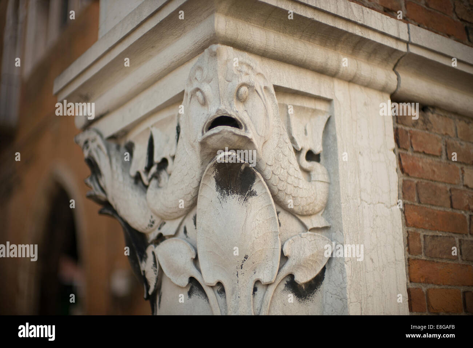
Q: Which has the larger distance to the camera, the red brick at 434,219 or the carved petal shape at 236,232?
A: the red brick
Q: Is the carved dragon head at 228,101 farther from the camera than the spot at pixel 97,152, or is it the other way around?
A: the spot at pixel 97,152
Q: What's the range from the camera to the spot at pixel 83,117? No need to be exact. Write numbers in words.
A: two hundred twelve centimetres
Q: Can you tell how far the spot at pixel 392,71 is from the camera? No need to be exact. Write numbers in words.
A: one hundred eighty-eight centimetres
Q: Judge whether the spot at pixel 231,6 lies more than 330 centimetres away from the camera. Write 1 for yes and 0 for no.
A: 0
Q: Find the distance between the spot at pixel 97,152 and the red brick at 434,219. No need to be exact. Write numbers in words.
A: ninety-eight centimetres
